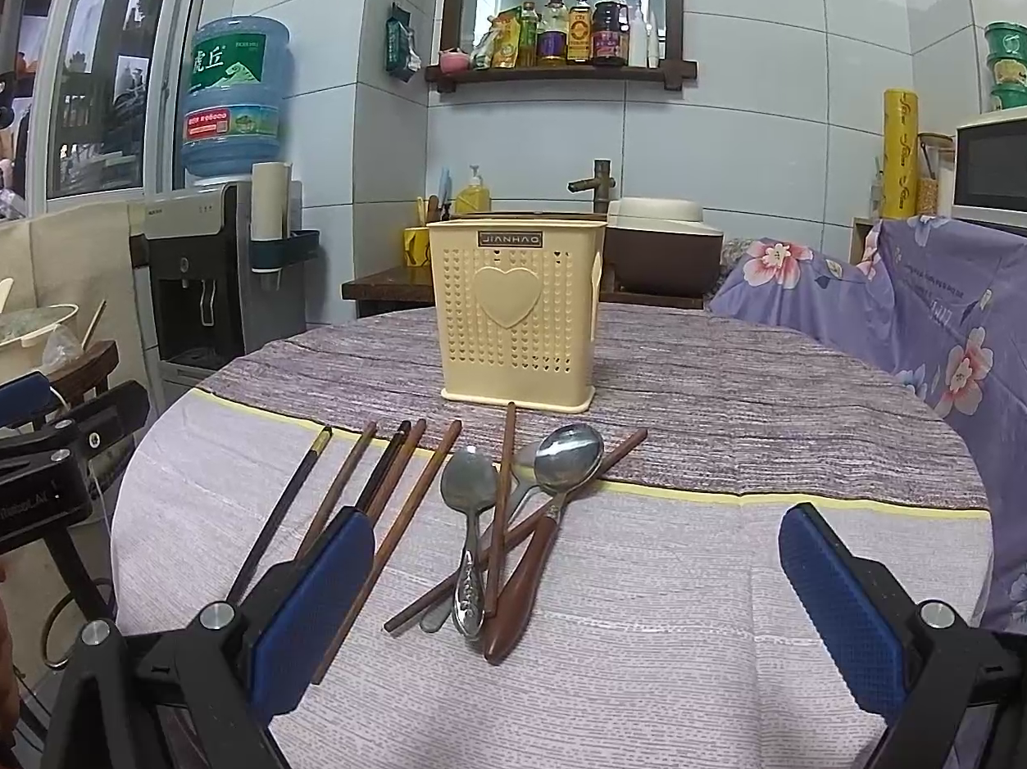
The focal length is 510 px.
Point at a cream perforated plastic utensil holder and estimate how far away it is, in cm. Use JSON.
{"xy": [516, 286], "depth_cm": 39.3}
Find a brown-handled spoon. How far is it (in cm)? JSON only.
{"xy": [566, 459], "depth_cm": 29.7}
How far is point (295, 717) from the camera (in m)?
0.134
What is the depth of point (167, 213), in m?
0.819
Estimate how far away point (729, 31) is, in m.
1.162
